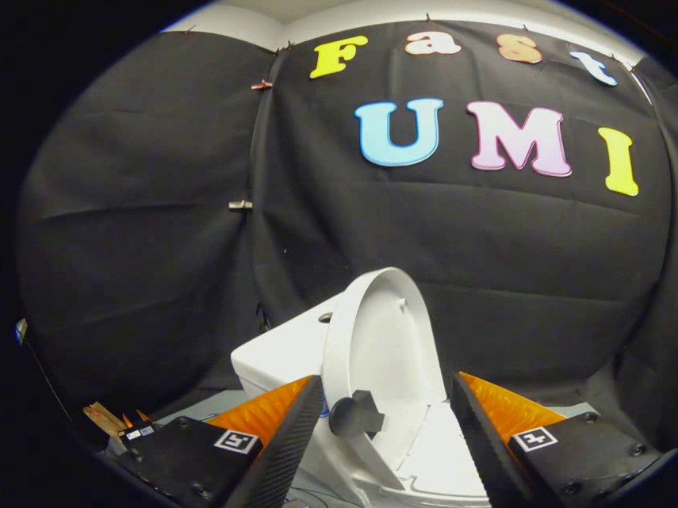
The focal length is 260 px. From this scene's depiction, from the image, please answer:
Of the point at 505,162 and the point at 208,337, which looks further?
the point at 208,337

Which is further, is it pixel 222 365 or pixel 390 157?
pixel 222 365

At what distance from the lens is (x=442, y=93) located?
71.3 centimetres

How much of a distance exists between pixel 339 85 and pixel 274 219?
28.10 inches

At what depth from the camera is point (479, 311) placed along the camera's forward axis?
0.716 meters

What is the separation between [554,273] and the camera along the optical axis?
0.588 metres

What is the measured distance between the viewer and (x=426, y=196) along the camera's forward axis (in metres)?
0.756

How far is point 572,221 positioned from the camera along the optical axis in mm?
543

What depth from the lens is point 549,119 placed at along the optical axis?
0.539 m

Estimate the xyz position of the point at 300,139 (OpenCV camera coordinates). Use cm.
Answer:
(-17.5, -52.6, 94.5)

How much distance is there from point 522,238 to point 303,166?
0.817m

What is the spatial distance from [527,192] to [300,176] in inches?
31.08

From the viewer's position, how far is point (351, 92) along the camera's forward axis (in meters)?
0.867

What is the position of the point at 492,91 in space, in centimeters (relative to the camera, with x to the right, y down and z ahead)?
(49.0, -69.3, 62.7)

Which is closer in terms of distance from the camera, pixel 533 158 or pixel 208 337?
pixel 533 158

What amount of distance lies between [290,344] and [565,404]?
3.440 feet

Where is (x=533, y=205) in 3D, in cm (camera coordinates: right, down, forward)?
(56.2, -18.4, 60.3)

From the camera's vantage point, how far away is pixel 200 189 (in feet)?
2.896

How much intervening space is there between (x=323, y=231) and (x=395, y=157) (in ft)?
1.285

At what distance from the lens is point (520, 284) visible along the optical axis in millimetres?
645

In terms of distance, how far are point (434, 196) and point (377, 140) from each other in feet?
1.014
